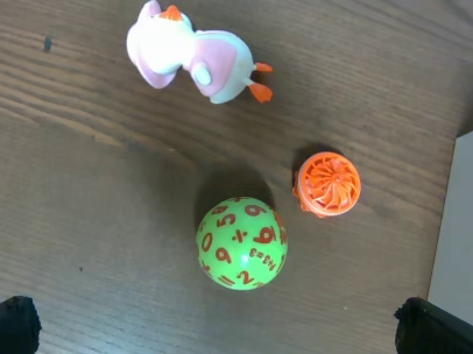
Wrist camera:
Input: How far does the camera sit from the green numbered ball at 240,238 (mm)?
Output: 246
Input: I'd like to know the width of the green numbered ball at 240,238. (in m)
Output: 0.061
